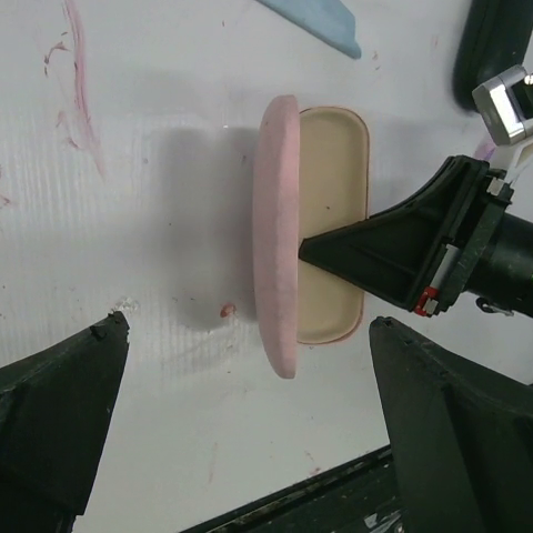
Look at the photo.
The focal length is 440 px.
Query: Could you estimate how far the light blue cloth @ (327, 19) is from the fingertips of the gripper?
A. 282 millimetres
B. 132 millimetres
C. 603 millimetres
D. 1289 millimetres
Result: A. 282 millimetres
